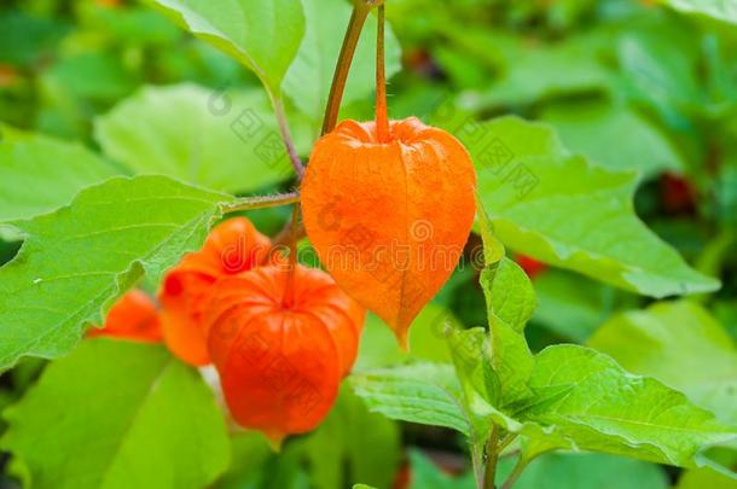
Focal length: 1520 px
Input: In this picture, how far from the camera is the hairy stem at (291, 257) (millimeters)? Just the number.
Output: 394
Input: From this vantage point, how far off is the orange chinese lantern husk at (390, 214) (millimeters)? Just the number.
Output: 341
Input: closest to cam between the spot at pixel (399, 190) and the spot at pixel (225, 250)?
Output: spot at pixel (399, 190)
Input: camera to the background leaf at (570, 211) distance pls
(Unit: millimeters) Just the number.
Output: 435
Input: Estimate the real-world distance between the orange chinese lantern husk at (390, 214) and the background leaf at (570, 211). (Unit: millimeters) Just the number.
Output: 108
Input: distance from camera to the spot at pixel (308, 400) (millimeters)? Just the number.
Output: 396
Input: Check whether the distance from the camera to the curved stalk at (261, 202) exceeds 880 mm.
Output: No.
